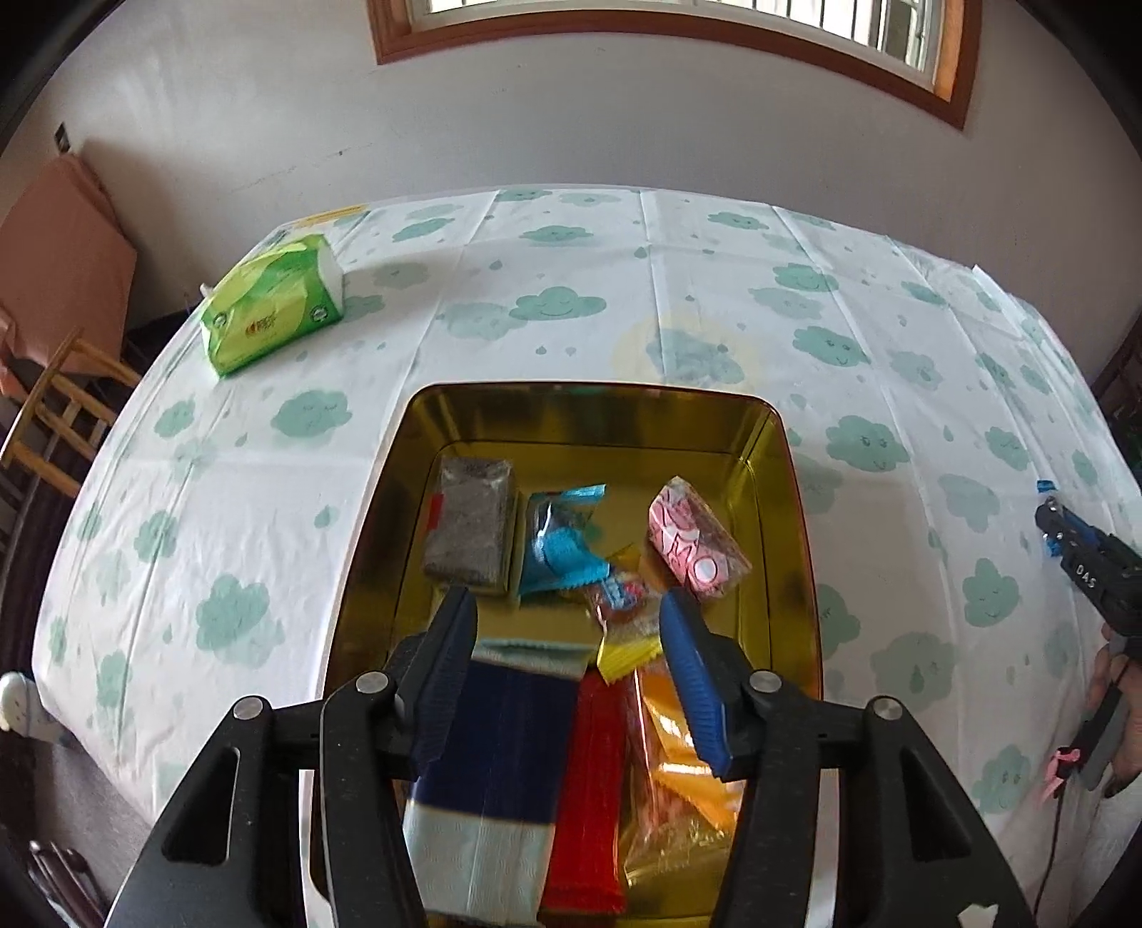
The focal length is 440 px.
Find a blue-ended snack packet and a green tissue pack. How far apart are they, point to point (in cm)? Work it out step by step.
Blue-ended snack packet: pixel (557, 555), depth ≈ 18.2 cm
Green tissue pack: pixel (283, 295), depth ≈ 27.9 cm
Difference across the image ≈ 29.3 cm
Depth difference = 27.9 - 18.2 = 9.7 cm
Distance = √(difference across the image² + depth difference²) = √(29.3² + 9.7²) = 30.9 cm
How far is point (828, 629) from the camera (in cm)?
18.0
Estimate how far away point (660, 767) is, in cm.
12.6
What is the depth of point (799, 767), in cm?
5.0
